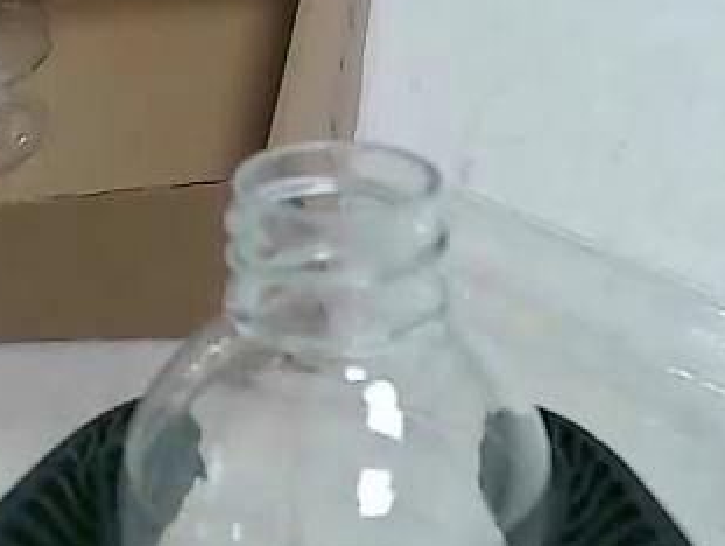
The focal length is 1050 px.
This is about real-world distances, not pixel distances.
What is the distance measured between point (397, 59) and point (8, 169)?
11.8cm

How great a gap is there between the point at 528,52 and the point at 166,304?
0.132 metres

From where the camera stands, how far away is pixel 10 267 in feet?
0.785

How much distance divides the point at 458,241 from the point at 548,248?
22 millimetres

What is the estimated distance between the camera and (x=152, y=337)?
254 millimetres

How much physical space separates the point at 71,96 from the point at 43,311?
96 millimetres

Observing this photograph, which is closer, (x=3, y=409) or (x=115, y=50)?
(x=3, y=409)

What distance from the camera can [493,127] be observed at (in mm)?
285

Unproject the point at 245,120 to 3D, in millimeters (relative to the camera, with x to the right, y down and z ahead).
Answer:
(-33, -44, 301)

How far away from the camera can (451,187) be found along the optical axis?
0.271 meters

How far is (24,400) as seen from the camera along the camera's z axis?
0.248 meters

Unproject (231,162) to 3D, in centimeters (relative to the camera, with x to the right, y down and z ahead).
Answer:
(-3.6, -3.1, 29.1)

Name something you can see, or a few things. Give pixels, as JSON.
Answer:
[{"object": "uncapped bottle", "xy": [334, 376]}]

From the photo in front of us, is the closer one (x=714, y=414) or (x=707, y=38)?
(x=714, y=414)

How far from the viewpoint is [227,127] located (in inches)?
11.85

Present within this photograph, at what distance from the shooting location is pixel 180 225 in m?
0.224

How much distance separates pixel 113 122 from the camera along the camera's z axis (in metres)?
0.310
